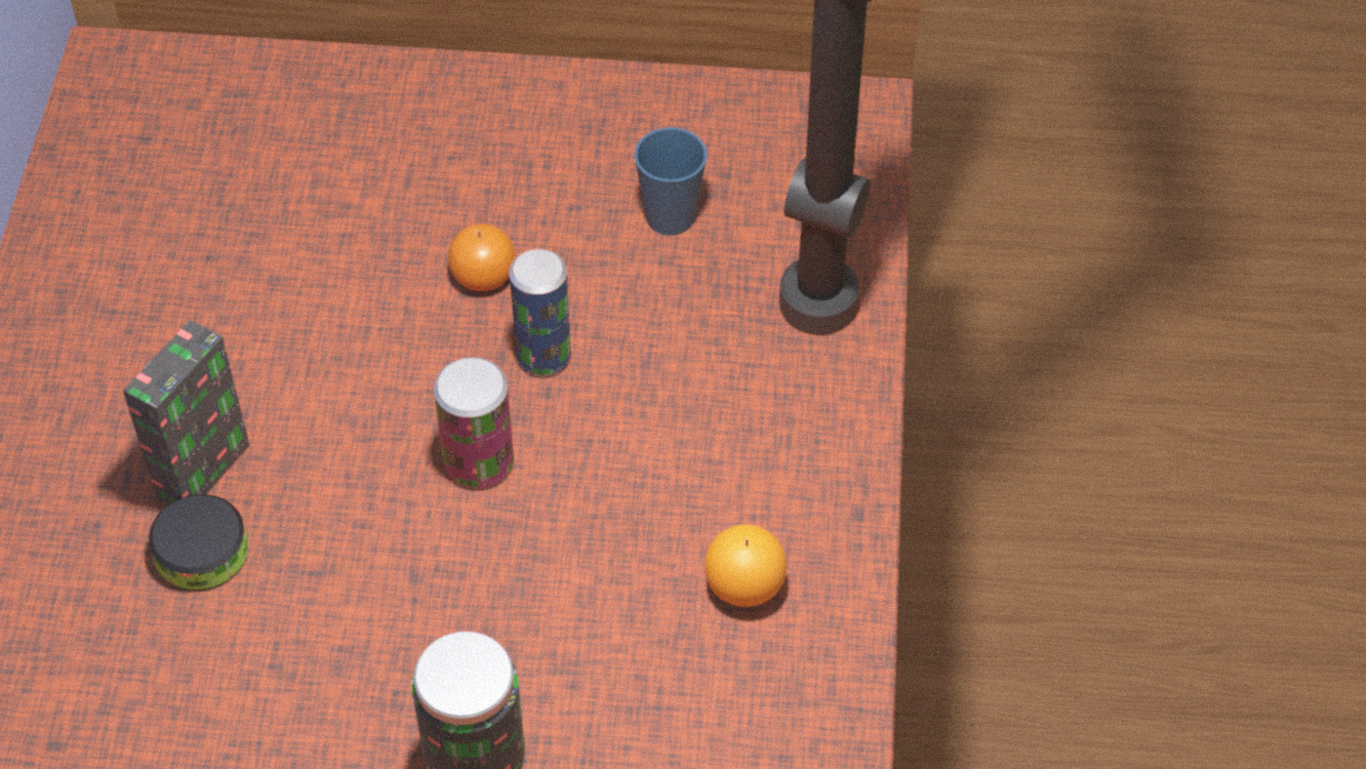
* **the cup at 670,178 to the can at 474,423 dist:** 0.41 m
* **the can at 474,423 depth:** 2.06 m
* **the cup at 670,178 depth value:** 2.34 m
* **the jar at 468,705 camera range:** 1.86 m
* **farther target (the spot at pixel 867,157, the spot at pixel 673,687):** the spot at pixel 867,157
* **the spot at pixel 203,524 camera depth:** 2.09 m
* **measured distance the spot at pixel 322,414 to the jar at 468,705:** 0.44 m
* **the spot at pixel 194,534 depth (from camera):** 2.08 m
